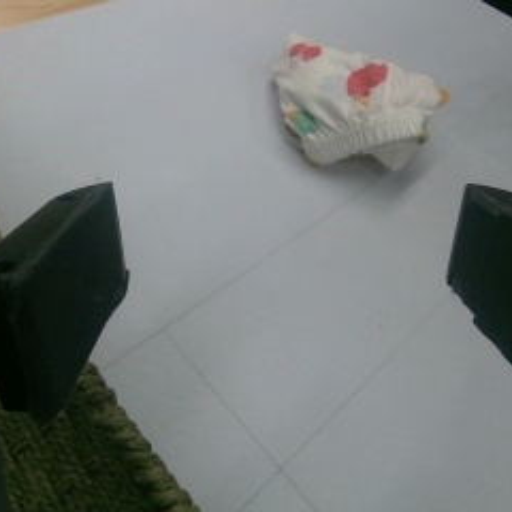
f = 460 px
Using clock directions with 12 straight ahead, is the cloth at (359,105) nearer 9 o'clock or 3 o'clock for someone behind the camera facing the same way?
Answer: 3 o'clock
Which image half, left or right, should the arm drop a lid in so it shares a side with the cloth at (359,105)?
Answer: right
